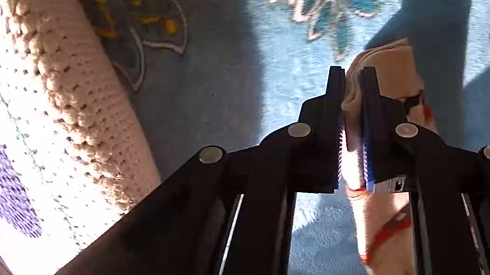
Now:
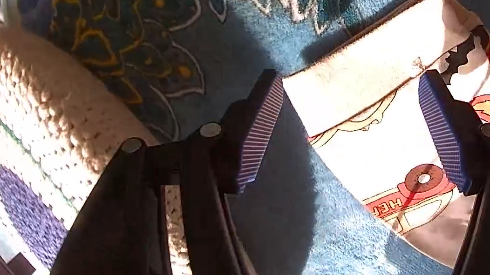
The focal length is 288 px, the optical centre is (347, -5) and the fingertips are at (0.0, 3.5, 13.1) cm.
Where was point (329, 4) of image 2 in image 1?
[329, 17]
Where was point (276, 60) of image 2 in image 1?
[263, 48]
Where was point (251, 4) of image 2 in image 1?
out of view
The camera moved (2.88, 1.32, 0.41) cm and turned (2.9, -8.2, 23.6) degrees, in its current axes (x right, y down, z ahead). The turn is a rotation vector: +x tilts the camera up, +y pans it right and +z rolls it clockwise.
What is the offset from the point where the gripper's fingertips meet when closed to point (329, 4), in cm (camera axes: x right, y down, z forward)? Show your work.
Match in image 1: (329, 17)
Lens distortion: small
Corrected for the turn = (329, 17) rotated by (-2.9, 8.2, -23.6) degrees = (383, 28)
Shift in x = 383 - 329 = 54 px
Pixels from centre = 383 - 347 = 36 px
Depth = (focal length × move right - pixels from centre × move ahead) / shift = (288 × 2.88 - 36 × 0.41) / 54 = (829.44 - 14.76) / 54 = 814.68 / 54 = 15.1 cm
Right of the camera = (x - centre x) × depth / focal length = (329 - 347) × 15.1 / 288 = -0.9 cm
Down from the camera = (y - centre y) × depth / focal length = (4 - (-5)) × 15.1 / 288 = 0.5 cm
Offset = (right, down, depth) - fingertips = (-0.9, 0.5, 15.1) - (0.0, 3.5, 13.1) = (-0.9, -3.0, 2.0) cm
Between the fingers? no
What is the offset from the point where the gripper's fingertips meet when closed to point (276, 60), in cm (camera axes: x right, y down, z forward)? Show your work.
Match in image 1: (263, 48)
Lens distortion: small
Corrected for the turn = (263, 48) rotated by (-2.9, 8.2, -23.6) degrees = (335, 82)
Shift in x = 335 - 276 = 59 px
Pixels from centre = 335 - 347 = -12 px
Depth = (focal length × move right - pixels from centre × move ahead) / shift = (288 × 2.88 - (-12) × 0.41) / 59 = (829.44 - (-4.92)) / 59 = 834.36 / 59 = 14.1 cm
Right of the camera ≈ -3.6 cm
Down from the camera ≈ 3.3 cm
Offset = (right, down, depth) - fingertips = (-3.6, 3.3, 14.1) - (0.0, 3.5, 13.1) = (-3.6, -0.2, 1.0) cm
Between the fingers? maybe
